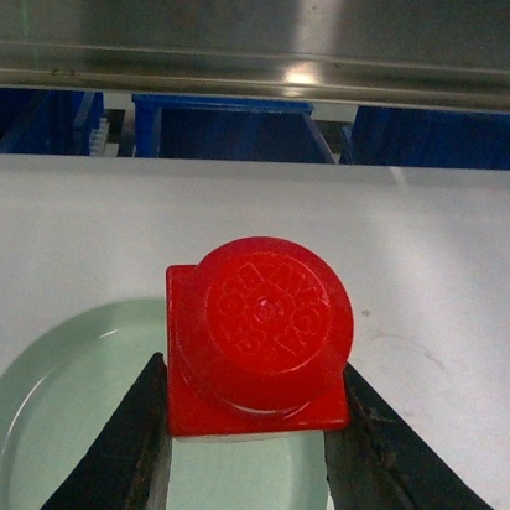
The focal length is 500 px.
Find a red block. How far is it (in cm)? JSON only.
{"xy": [256, 337], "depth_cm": 7.4}
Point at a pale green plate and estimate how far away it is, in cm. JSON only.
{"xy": [34, 432], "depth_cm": 25.9}
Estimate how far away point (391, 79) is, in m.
0.366
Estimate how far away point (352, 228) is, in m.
0.400
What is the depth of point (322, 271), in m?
0.082
